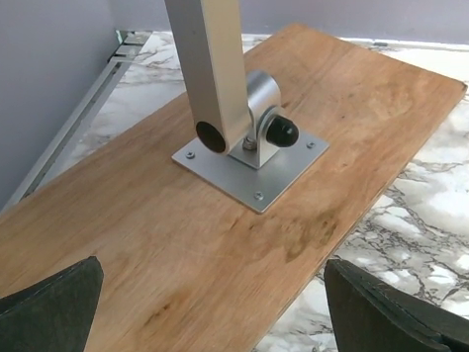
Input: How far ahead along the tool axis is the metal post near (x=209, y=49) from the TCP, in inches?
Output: 5.1 in in the pointing direction.
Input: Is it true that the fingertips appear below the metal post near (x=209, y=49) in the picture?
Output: Yep.
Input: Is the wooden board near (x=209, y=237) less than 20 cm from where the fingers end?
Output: Yep.
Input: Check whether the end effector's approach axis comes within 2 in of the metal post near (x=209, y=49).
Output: Yep.
